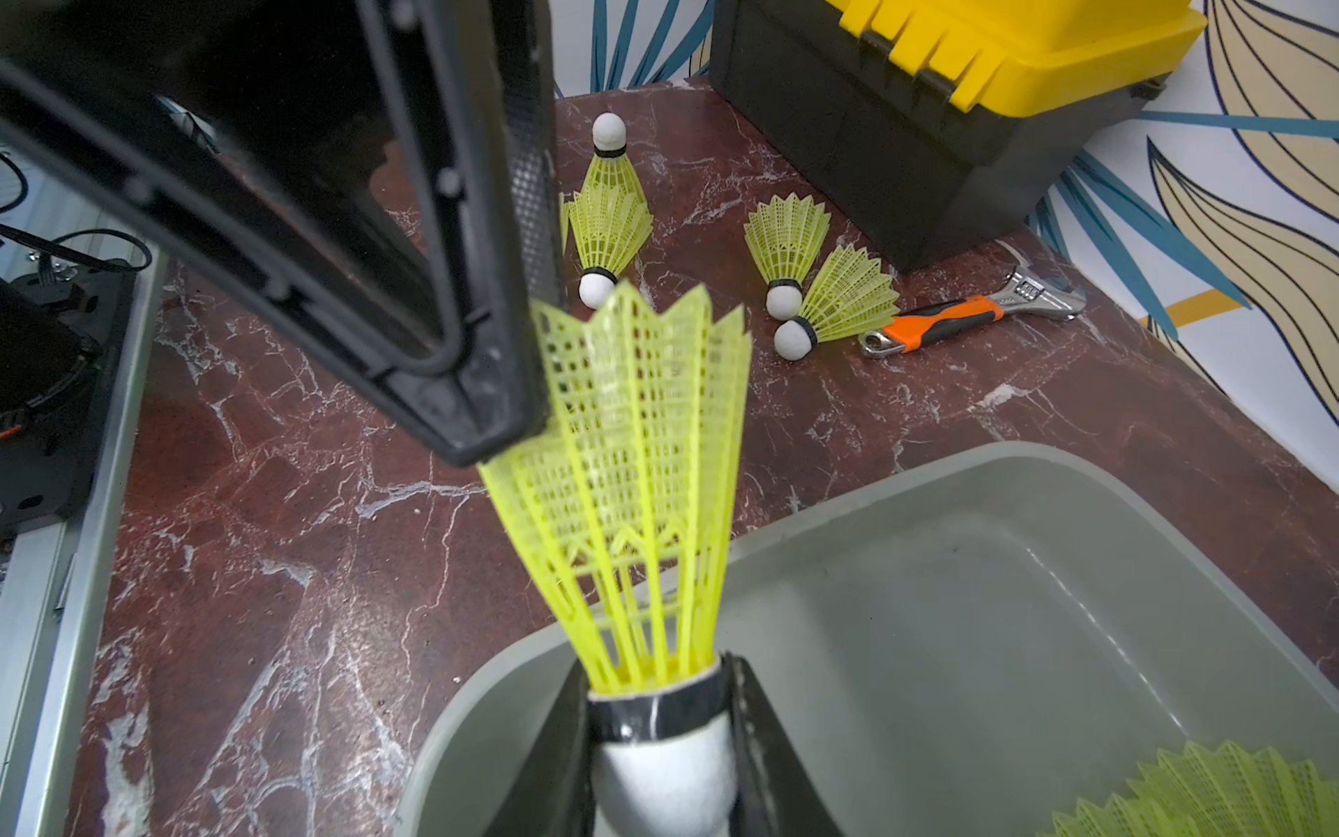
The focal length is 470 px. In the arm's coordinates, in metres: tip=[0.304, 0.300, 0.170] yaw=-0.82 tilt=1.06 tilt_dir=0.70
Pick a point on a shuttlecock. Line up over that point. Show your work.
Shuttlecock: at (636, 465)
Spot straight below the gripper: (661, 681)
Gap right in the image ≈ -0.008 m
Gap up in the image ≈ 0.024 m
Image right, in the arm's axes = (cos(yaw), sin(yaw)) = (cos(-0.82), sin(-0.82)) = (0.682, -0.731)
Image up, in the arm's axes = (-sin(yaw), cos(yaw)) = (0.731, 0.682)
Move = gap right · image right + gap up · image up = -0.008 · (0.682, -0.731) + 0.024 · (0.731, 0.682) = (0.012, 0.022) m
Goal = tip + move = (0.304, 0.300) + (0.012, 0.022) = (0.316, 0.322) m
Length of the move = √(0.012² + 0.022²) = 0.025 m
Lined up to begin with (within 0.02 m)? 0.025 ≥ 0.02, so no
